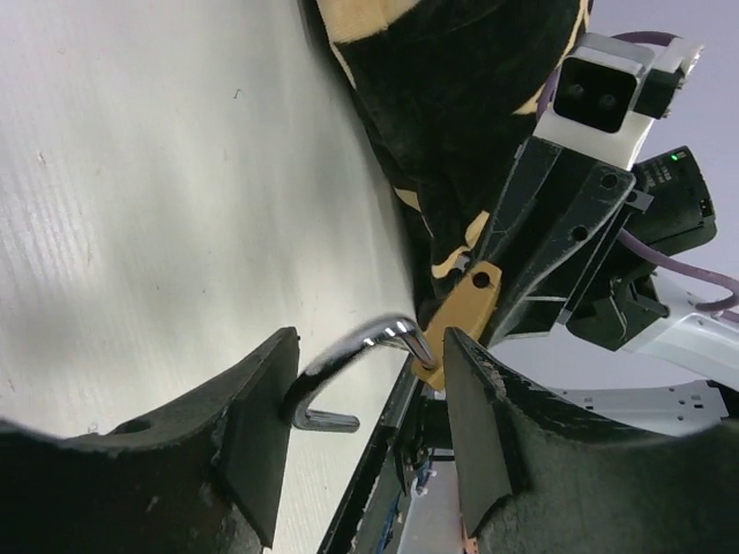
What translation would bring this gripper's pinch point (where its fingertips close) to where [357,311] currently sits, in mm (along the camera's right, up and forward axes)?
(-15, -13, 262)

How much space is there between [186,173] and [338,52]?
0.559ft

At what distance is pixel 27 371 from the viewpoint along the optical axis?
13.2 centimetres

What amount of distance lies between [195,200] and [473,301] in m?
0.133

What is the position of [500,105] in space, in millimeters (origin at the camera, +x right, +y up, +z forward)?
(105, 145, 381)

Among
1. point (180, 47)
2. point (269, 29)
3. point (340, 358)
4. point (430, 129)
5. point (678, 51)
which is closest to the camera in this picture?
point (340, 358)

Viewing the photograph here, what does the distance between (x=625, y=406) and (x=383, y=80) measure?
1.366 feet

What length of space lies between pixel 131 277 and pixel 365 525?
13.17 inches

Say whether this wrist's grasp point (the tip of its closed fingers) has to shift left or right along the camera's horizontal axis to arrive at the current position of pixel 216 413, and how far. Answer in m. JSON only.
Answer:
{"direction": "left", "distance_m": 0.026}

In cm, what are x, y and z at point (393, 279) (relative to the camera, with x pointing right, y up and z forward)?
(2.0, -0.5, 53.7)

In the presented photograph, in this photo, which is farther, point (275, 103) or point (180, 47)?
point (275, 103)

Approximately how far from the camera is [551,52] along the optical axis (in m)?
0.365

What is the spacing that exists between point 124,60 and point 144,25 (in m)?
0.021

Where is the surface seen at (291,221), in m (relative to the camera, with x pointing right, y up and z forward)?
(-0.056, 0.036, 0.295)

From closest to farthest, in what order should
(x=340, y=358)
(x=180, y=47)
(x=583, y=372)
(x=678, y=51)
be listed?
(x=340, y=358), (x=180, y=47), (x=678, y=51), (x=583, y=372)

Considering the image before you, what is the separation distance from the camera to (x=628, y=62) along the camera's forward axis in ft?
0.748

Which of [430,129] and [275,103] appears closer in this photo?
[275,103]

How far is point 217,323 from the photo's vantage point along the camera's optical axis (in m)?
0.218

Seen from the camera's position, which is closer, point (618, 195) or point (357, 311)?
point (618, 195)

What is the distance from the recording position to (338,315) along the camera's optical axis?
370 millimetres

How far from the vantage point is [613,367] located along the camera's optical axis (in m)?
0.766

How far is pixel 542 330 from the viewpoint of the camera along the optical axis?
0.842 ft

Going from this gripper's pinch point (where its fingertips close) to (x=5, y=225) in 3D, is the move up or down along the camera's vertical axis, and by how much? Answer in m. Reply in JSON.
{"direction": "up", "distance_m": 0.034}

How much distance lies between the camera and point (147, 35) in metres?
0.180

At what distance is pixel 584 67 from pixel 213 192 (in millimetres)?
204

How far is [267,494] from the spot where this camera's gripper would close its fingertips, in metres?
0.061

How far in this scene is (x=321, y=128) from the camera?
34.6cm
